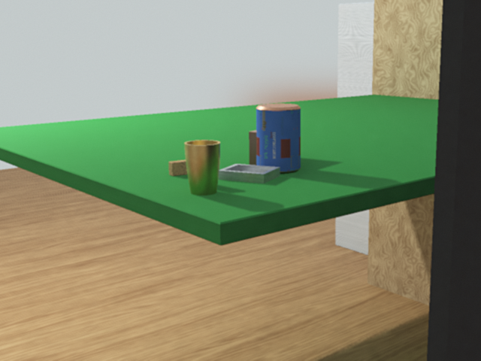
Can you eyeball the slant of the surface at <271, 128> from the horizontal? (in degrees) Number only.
90

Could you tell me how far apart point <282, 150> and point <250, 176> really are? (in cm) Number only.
8.5

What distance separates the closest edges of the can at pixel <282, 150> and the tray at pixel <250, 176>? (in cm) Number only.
0.8

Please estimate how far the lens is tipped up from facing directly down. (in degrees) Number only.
78

